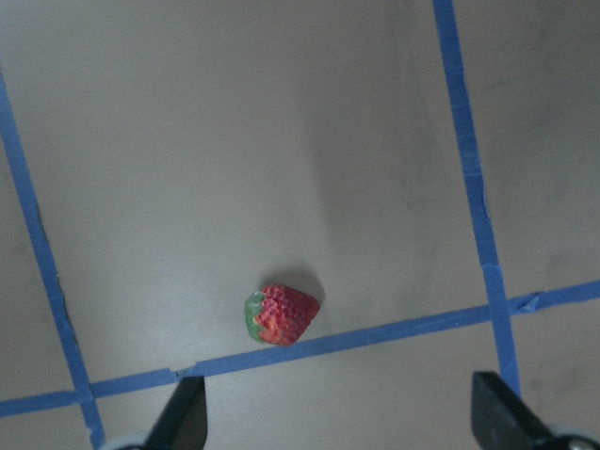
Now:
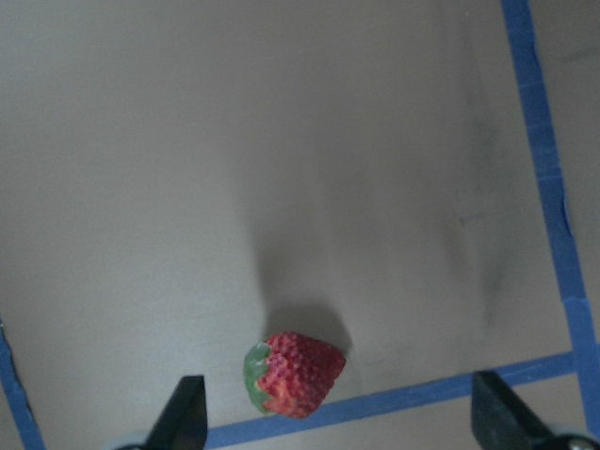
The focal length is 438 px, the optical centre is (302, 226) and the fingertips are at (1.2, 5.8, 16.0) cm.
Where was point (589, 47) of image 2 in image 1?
[502, 79]
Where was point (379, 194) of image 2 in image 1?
[346, 183]
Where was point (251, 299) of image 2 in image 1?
[250, 260]
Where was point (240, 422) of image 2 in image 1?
[239, 354]
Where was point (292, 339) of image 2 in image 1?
[280, 289]
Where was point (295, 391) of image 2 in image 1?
[282, 324]
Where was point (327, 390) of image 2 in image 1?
[305, 326]
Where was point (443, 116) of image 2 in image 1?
[395, 126]
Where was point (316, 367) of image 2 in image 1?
[298, 309]
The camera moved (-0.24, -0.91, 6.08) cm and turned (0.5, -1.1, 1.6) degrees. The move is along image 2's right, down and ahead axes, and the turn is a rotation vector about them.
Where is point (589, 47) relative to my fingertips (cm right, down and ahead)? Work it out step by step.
Same point in image 1: (502, 79)
Lens distortion: small
Corrected for the turn = (502, 79) rotated by (-0.5, 1.1, -1.6) degrees = (507, 76)
Shift in x = 507 - 589 = -82 px
Pixels from centre = 507 - 302 = 205 px
Depth = (focal length * move right - pixels from centre * move ahead) / shift = (438 * (-0.24) - 205 * 6.08) / (-82) = (-105.12 - 1246.4) / (-82) = -1351.52 / (-82) = 16.5 cm
Right of the camera = (x - centre x) * depth / focal length = (589 - 302) * 16.5 / 438 = 10.8 cm
Down from the camera = (y - centre y) * depth / focal length = (47 - 226) * 16.5 / 438 = -6.7 cm
Offset = (right, down, depth) - fingertips = (10.8, -6.7, 16.5) - (1.2, 5.8, 16.0) = (9.6, -12.5, 0.5) cm
Between the fingers? no
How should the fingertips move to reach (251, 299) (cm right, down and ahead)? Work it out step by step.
Same point in image 1: (250, 260)
Lens distortion: small
Corrected for the turn = (250, 260) rotated by (-0.5, 1.1, -1.6) degrees = (259, 265)
Shift in y = 265 - 299 = -34 px
Pixels from centre = 265 - 226 = 39 px
Depth = (focal length * move down - pixels from centre * move ahead) / shift = (438 * (-0.91) - 39 * 6.08) / (-34) = (-398.58 - 237.12) / (-34) = -635.7 / (-34) = 18.7 cm
Right of the camera = (x - centre x) * depth / focal length = (251 - 302) * 18.7 / 438 = -2.2 cm
Down from the camera = (y - centre y) * depth / focal length = (299 - 226) * 18.7 / 438 = 3.1 cm
Offset = (right, down, depth) - fingertips = (-2.2, 3.1, 18.7) - (1.2, 5.8, 16.0) = (-3.4, -2.7, 2.7) cm
Between the fingers? no
